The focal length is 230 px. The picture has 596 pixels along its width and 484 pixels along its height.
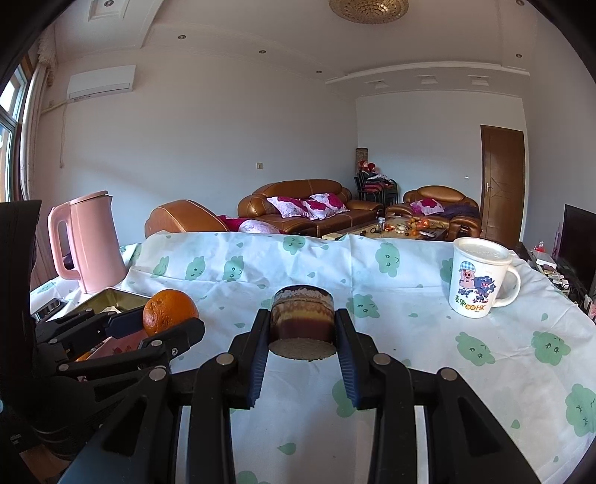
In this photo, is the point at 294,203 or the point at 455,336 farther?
the point at 294,203

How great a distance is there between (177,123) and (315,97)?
2465 millimetres

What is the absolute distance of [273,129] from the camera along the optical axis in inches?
114.57

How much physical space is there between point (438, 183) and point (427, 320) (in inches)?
164.77

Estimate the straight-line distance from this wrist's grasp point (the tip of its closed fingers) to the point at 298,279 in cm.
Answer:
26.9

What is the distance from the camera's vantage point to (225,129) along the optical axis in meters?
2.428

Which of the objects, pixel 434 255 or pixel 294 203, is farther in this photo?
pixel 294 203

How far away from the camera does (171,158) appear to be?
2060mm

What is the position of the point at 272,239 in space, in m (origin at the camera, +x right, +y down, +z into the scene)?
(-0.054, -0.032, 0.440)

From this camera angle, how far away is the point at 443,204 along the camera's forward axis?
3124 mm

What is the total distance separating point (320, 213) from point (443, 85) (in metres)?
3.442

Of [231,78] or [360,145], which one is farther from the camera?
[360,145]

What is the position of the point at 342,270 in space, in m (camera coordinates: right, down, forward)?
(0.072, 0.024, 0.388)

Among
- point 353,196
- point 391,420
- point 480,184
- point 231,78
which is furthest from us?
point 353,196

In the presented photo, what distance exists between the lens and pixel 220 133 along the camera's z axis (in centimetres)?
238.8

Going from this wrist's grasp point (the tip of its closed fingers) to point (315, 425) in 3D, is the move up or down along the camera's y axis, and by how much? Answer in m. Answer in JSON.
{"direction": "down", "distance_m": 0.099}

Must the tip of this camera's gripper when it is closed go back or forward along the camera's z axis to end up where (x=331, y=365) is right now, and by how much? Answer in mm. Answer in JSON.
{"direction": "forward", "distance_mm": 81}

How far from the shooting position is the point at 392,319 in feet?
0.908

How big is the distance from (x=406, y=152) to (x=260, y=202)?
3018 mm

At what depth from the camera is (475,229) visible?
97.82 inches

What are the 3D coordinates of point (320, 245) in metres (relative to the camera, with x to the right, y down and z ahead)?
(0.036, -0.019, 0.412)

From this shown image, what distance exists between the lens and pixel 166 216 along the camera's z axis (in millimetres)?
1322

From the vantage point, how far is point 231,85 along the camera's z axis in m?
2.287

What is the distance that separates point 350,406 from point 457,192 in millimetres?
4056

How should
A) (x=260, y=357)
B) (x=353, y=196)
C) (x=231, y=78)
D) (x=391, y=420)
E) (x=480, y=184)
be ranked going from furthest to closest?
(x=353, y=196) > (x=480, y=184) > (x=231, y=78) > (x=260, y=357) > (x=391, y=420)

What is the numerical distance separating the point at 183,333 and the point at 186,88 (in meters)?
3.002

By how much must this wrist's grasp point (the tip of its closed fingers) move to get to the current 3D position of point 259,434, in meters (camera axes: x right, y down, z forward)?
(-0.034, 0.105, 0.010)
